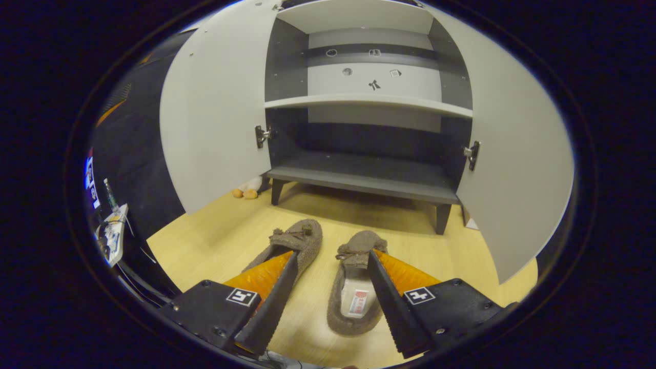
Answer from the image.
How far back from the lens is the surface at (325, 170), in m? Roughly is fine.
0.39m
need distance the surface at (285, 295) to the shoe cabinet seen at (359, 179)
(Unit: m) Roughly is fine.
0.29m
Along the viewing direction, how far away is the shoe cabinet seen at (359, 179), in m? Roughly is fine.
0.34m
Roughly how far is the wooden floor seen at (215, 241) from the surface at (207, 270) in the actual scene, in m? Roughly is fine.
0.10m
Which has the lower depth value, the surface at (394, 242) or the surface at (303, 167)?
the surface at (394, 242)
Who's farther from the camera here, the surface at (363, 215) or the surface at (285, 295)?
the surface at (363, 215)
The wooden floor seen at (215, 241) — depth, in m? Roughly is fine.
0.30m
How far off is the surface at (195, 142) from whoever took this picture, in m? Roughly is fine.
0.20m
